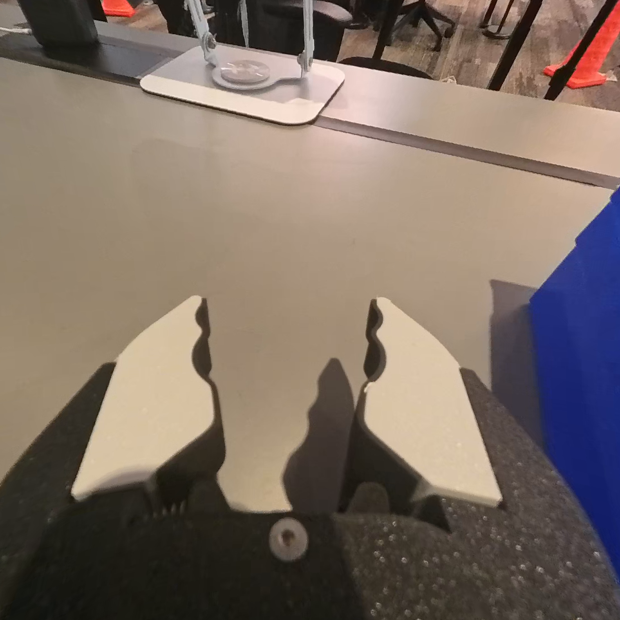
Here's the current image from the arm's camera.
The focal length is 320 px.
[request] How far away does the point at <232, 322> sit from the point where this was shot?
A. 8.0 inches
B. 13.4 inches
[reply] A
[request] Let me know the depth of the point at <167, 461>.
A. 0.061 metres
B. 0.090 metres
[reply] A
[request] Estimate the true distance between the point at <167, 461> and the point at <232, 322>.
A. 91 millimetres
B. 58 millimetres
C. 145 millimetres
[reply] C
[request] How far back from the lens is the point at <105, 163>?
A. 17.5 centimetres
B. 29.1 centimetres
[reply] B
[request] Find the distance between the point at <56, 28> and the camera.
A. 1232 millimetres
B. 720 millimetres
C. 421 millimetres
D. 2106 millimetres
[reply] C
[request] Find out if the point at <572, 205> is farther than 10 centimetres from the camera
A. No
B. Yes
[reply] B
